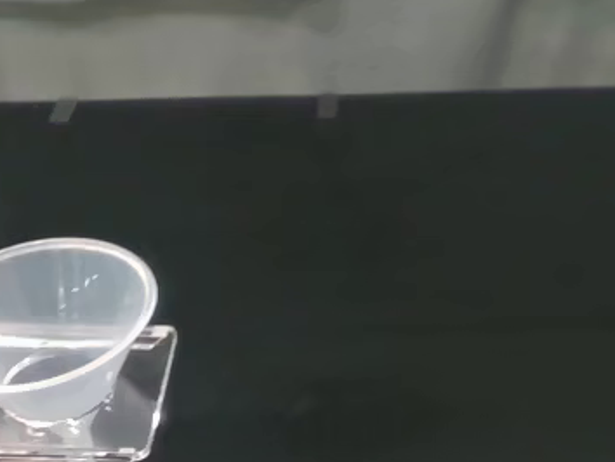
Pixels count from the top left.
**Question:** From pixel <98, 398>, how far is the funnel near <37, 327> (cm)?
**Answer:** 4.7cm

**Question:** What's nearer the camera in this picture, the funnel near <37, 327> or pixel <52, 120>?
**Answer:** The funnel near <37, 327>

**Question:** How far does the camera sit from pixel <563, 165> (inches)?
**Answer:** 34.3in

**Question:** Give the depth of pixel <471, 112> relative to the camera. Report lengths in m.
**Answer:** 0.950m

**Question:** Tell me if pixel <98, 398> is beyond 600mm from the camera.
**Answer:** Nope

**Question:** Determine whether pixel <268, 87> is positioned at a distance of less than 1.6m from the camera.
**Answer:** Yep

